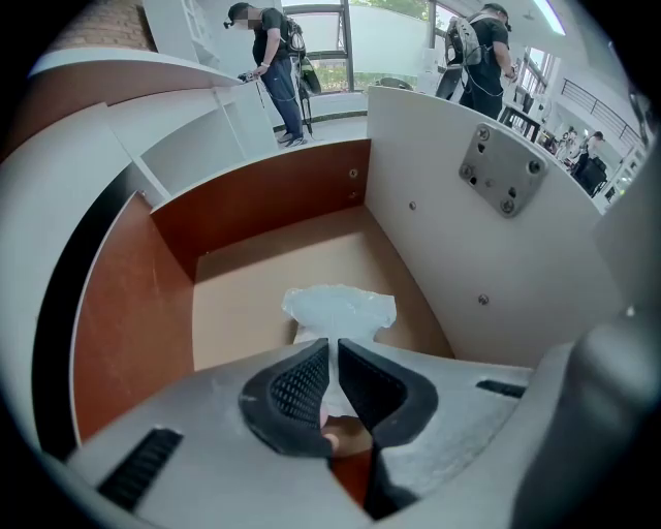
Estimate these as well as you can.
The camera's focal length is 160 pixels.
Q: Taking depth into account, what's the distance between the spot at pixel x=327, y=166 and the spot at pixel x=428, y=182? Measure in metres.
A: 0.112
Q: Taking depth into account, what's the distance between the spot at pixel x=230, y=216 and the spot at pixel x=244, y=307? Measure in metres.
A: 0.114
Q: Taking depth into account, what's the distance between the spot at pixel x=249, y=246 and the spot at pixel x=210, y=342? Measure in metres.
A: 0.134
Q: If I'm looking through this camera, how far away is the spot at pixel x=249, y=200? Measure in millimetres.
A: 167
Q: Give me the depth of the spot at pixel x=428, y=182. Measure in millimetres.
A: 101
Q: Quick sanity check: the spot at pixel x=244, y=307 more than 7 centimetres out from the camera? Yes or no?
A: yes
